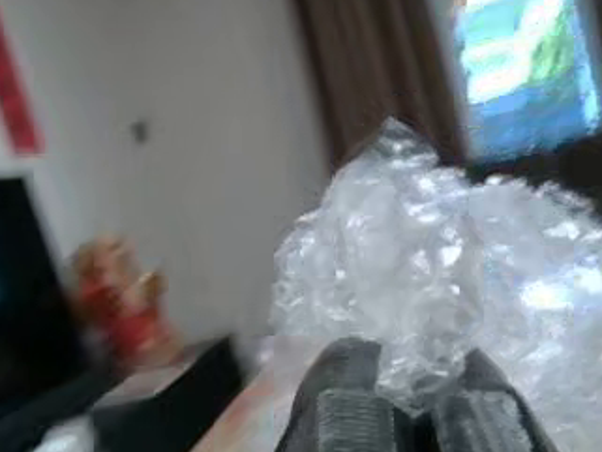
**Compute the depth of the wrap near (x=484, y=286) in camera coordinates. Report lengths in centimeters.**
11.0 cm

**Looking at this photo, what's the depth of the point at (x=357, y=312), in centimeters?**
10.9 cm

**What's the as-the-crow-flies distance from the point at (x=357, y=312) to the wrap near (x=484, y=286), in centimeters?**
1.9 cm

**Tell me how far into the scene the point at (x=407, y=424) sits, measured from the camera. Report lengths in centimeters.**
7.2 cm

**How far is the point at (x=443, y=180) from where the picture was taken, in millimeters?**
124 mm

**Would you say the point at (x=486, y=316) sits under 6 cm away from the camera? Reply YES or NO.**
NO

